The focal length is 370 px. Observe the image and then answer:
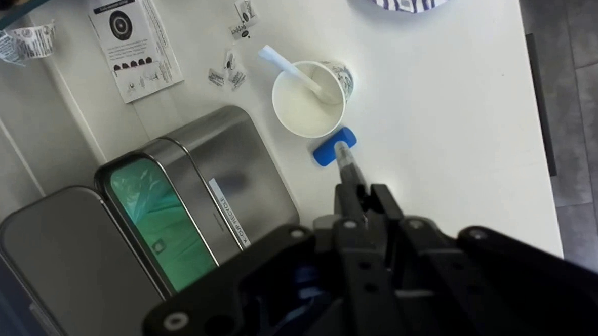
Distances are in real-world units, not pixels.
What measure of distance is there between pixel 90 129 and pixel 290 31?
0.35 meters

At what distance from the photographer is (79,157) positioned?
57.3 cm

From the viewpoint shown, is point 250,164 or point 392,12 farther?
point 250,164

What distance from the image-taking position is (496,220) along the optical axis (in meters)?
0.52

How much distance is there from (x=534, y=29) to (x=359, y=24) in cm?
95.6

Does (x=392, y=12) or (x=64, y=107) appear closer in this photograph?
(x=392, y=12)

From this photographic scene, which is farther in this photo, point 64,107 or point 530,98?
point 64,107

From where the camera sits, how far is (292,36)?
20.42 inches

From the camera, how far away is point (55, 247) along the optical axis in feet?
1.43

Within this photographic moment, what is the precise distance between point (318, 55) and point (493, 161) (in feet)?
0.89

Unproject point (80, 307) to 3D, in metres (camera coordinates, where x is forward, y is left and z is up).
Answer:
(0.452, 0.269, -0.172)

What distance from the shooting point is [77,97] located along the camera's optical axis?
22.74 inches

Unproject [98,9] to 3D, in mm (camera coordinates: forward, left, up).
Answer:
(600, 326, 258)

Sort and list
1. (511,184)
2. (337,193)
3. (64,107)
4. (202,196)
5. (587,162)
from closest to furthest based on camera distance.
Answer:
(337,193) < (202,196) < (511,184) < (64,107) < (587,162)

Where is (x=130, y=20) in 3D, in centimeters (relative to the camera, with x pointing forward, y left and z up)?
(58.9, 26.9, 23.5)

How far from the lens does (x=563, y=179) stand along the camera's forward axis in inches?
50.25

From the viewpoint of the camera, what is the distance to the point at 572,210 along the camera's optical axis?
1300 mm

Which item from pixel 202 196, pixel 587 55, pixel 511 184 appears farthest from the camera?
pixel 587 55

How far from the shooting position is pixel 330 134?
55.5cm

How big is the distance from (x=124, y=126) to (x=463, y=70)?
542mm

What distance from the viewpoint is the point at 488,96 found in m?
0.46

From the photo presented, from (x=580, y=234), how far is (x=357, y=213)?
1.54 m

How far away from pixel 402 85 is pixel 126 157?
1.158ft
